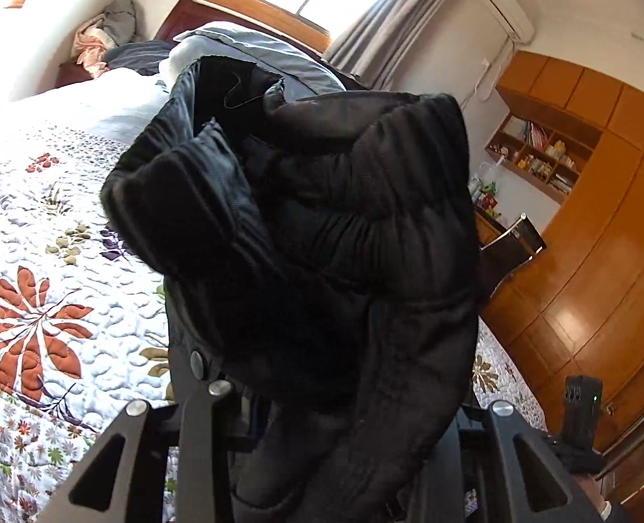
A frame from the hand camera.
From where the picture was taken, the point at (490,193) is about 2.44 m away.
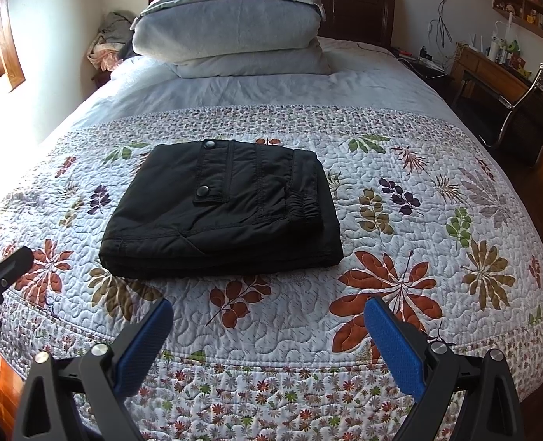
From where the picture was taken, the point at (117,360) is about 0.06 m away.
